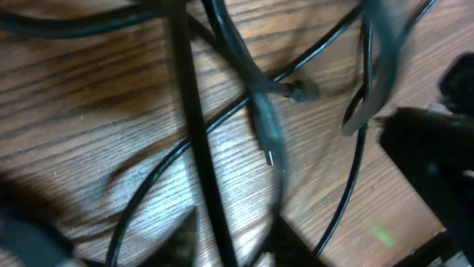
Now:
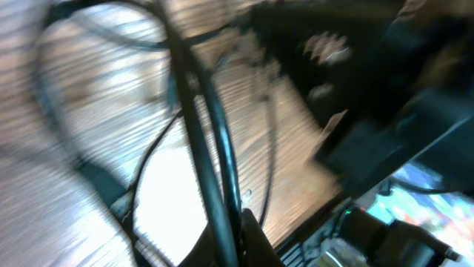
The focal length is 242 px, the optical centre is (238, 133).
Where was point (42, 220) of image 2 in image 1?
out of view
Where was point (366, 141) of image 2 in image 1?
moved
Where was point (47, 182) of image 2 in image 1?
out of view
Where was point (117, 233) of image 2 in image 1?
out of view
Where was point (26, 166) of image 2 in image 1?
out of view
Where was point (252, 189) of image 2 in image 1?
hidden
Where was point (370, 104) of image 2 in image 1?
moved
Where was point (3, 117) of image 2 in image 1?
out of view
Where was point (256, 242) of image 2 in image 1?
on the gripper
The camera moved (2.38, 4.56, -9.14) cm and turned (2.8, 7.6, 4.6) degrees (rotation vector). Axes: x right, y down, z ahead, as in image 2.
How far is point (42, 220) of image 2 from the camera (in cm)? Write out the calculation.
Match in image 1: out of view, so can't triangulate
Depth by eye ≈ 19.2 cm
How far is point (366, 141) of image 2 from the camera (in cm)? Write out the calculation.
Match in image 1: it moved, so can't triangulate
Depth by eye ≈ 11.5 cm
